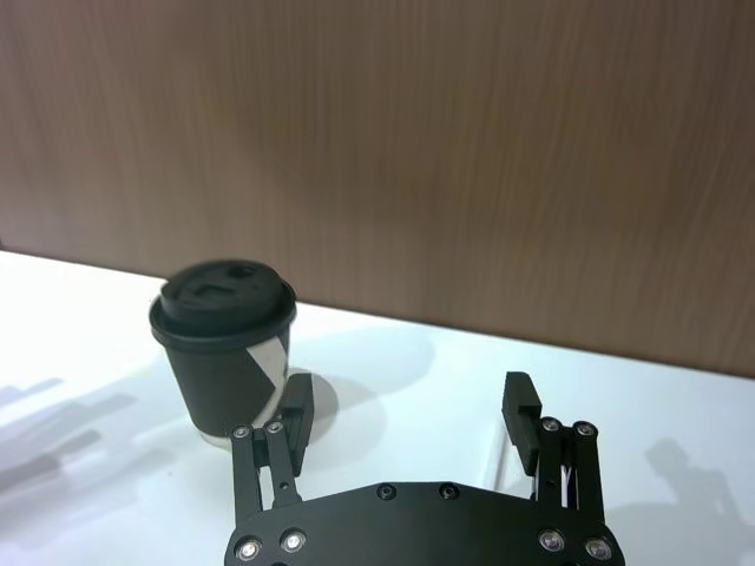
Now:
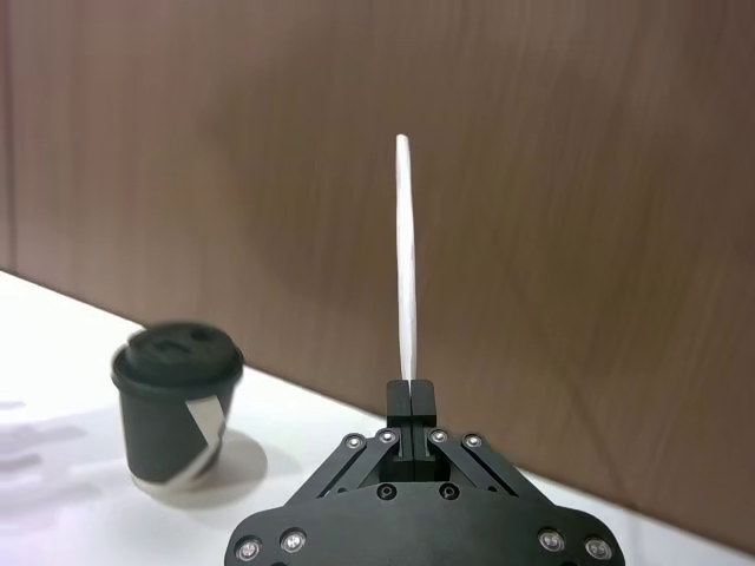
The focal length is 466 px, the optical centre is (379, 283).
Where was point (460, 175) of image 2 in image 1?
[496, 32]
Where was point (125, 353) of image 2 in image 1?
[161, 305]
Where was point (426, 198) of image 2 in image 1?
[458, 70]
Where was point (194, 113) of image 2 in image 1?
[158, 18]
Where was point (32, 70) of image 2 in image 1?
out of view
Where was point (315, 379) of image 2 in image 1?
[358, 300]
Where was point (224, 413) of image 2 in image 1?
[286, 352]
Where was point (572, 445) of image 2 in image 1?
[650, 319]
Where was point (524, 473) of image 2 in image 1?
[598, 357]
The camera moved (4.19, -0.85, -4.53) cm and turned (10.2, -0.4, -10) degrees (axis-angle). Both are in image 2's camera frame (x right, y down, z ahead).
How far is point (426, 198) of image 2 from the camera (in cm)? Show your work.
Match in image 1: (458, 70)
Lens distortion: small
Without the rotation = (458, 70) rotated by (-10.2, 0.4, 10) degrees = (483, 179)
Parallax in x = 483 - 426 = 57 px
Pixels from centre = 483 - 379 = 104 px
Depth = (focal length · move right - pixels from centre · move ahead) / parallax = (466 · 4.19 - 104 · (-4.53)) / 57 = (1952.54 - (-471.12)) / 57 = 2423.66 / 57 = 42.5 cm
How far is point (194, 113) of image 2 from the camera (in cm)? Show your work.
Match in image 1: (158, 18)
Lens distortion: small
Without the rotation = (158, 18) rotated by (-10.2, 0.4, 10) degrees = (219, 89)
Parallax in x = 219 - 194 = 25 px
Pixels from centre = 219 - 379 = -160 px
Depth = (focal length · move right - pixels from centre · move ahead) / parallax = (466 · 4.19 - (-160) · (-4.53)) / 25 = (1952.54 - 724.8) / 25 = 1227.74 / 25 = 49.1 cm
